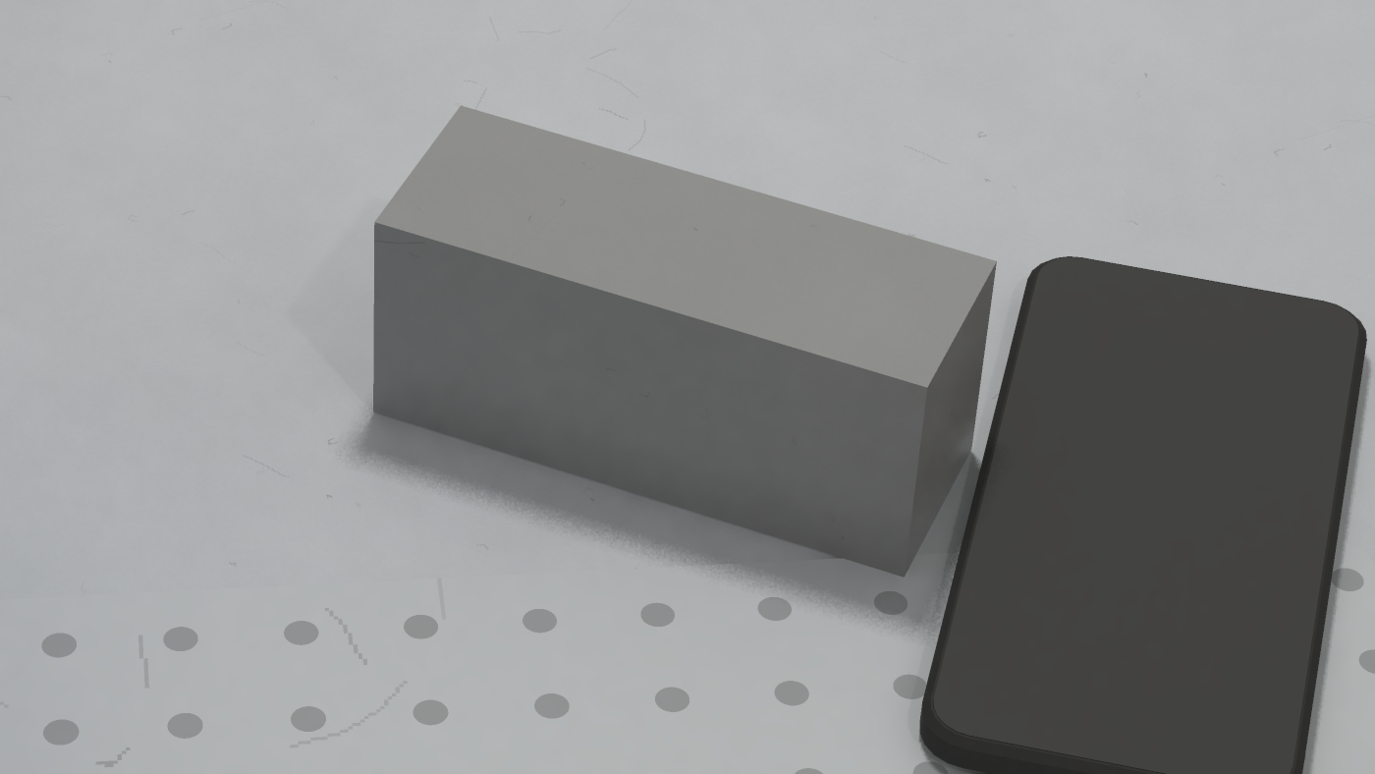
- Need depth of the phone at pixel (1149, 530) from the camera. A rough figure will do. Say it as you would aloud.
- Thirty-two inches
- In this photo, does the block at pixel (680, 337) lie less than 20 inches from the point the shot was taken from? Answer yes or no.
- No
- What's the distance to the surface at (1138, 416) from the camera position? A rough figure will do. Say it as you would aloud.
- Thirty-three inches
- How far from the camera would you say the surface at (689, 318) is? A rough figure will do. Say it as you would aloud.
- Thirty-one inches
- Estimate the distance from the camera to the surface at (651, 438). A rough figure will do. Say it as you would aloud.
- Thirty-two inches
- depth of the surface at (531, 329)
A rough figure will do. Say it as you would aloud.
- Thirty-two inches
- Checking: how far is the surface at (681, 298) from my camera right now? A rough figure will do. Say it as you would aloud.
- Thirty-one inches
